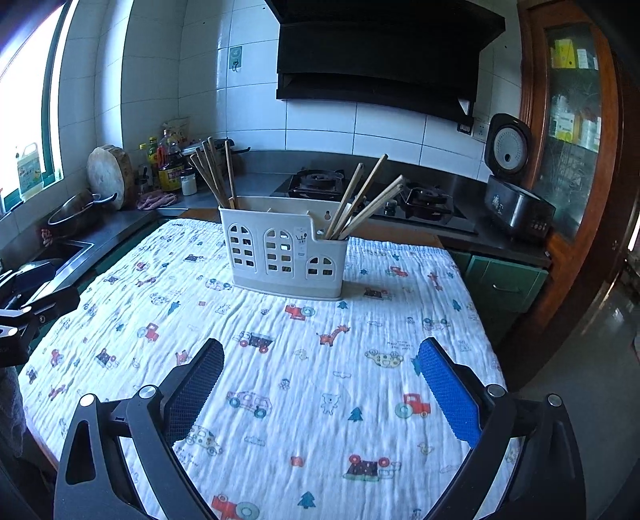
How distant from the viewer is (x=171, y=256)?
0.481 metres

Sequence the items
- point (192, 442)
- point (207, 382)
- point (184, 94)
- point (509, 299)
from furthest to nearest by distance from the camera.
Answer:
point (184, 94)
point (509, 299)
point (192, 442)
point (207, 382)

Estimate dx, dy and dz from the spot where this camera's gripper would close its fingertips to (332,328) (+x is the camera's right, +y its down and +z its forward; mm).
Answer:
(18, 42, 214)

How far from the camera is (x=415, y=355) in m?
0.302

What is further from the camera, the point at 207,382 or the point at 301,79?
the point at 301,79

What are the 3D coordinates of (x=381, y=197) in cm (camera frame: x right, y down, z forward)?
(7.1, -8.5, 26.4)

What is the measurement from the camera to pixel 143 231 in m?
0.729

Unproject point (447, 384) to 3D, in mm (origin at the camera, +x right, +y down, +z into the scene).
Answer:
(50, 44, 80)

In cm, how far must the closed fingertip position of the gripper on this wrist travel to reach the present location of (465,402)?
8.1

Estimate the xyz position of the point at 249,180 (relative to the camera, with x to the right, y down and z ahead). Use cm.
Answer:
(-31.1, -41.4, 102.9)

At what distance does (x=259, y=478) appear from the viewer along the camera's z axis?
170mm

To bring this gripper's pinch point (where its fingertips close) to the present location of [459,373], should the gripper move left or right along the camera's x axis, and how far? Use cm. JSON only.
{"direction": "right", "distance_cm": 5.2}

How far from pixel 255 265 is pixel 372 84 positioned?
970 mm

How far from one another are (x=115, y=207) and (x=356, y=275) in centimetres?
101.0

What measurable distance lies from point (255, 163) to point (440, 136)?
91.9 centimetres

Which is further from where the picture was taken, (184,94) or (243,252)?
(184,94)

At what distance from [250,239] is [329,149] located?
914mm

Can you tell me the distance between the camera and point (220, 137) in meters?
1.089

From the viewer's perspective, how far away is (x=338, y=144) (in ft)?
3.444

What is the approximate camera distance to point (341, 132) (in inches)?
39.96

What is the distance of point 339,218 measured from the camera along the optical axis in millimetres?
316

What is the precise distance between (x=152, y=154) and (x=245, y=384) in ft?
3.646

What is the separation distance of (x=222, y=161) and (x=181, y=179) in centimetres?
27.9

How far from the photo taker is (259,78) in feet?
2.917

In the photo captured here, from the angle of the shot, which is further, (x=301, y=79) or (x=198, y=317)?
(x=301, y=79)

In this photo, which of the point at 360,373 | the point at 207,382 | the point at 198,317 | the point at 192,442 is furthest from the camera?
the point at 198,317

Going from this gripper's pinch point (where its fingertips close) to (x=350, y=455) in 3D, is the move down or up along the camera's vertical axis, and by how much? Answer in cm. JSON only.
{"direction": "down", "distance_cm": 14.7}
